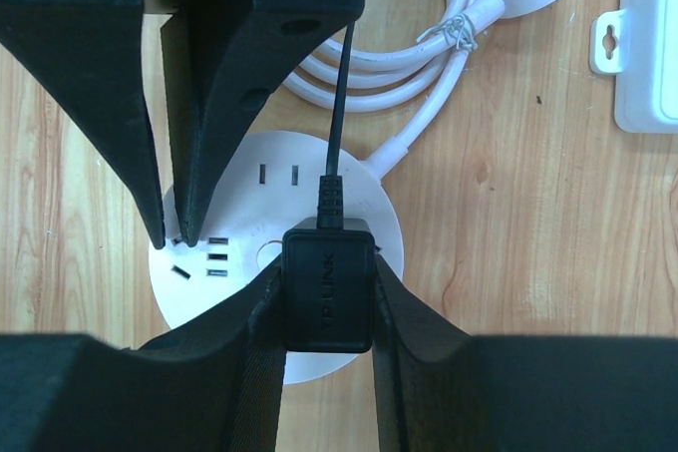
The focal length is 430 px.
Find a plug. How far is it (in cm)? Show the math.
Location: (327, 254)
Opposite edges: (328, 228), (328, 351)
Size in pixels = 351 - 228 = 123 px
Physical size ≈ 3.4 cm
Distance = focal length · physical size / size in pixels = 430 · 3.4 / 123 = 11.9 cm
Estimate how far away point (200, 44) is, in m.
0.095
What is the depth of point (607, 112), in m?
0.198
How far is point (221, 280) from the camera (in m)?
0.169
